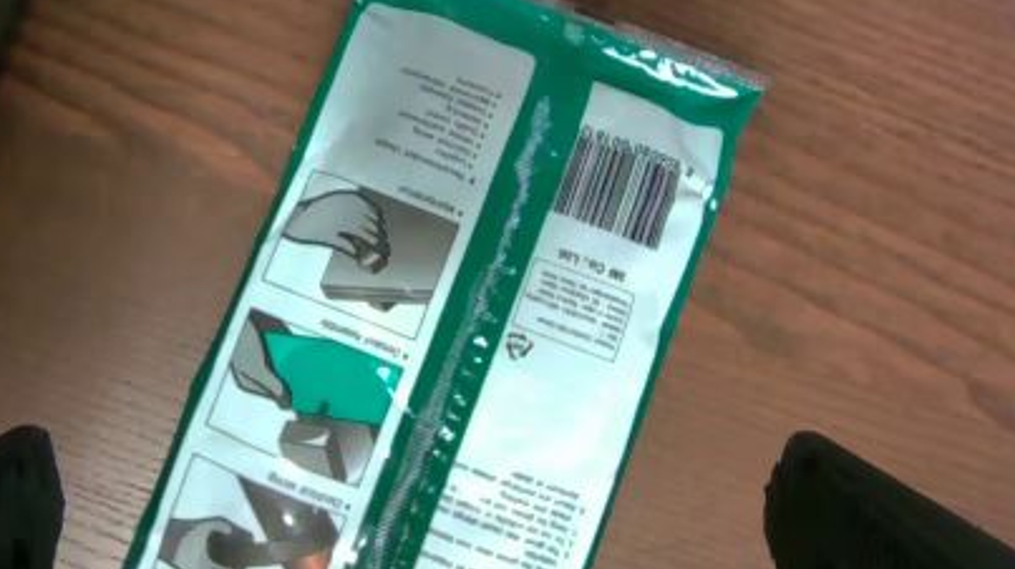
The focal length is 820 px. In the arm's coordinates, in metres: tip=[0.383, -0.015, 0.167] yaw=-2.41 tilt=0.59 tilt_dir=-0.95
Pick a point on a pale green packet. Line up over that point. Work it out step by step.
Pale green packet: at (421, 391)
Going straight down, the gripper lands at: (378, 365)
Error right in the picture: about 0.013 m
Error up in the picture: about -0.008 m
Picture right, in the arm's axes = (cos(yaw), sin(yaw)) = (cos(-2.41), sin(-2.41)) = (-0.744, -0.668)
Picture up, in the arm's axes = (-sin(yaw), cos(yaw)) = (0.668, -0.744)
Move = error right * picture right + error up * picture up = 0.013 * (-0.744, -0.668) + (-0.008) * (0.668, -0.744) = (-0.015, -0.003) m
Target = tip + move = (0.383, -0.015) + (-0.015, -0.003) = (0.368, -0.018) m
Length of the move = sqrt((-0.015)^2 + (-0.003)^2) = 0.015 m
Lined up before moving (within 0.02 m)? 0.015 < 0.02, so yes
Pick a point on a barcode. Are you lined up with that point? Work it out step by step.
Barcode: at (618, 190)
Going straight down, the gripper lands at: (378, 365)
Error right in the picture: about 0.075 m
Error up in the picture: about 0.055 m
Picture right, in the arm's axes = (cos(yaw), sin(yaw)) = (cos(-2.41), sin(-2.41)) = (-0.744, -0.668)
Picture up, in the arm's axes = (-sin(yaw), cos(yaw)) = (0.668, -0.744)
Move = error right * picture right + error up * picture up = 0.075 * (-0.744, -0.668) + 0.055 * (0.668, -0.744) = (-0.019, -0.091) m
Target = tip + move = (0.383, -0.015) + (-0.019, -0.091) = (0.364, -0.106) m
Length of the move = sqrt((-0.019)^2 + (-0.091)^2) = 0.093 m
Lined up (within 0.02 m)? 0.093 >= 0.02, so no
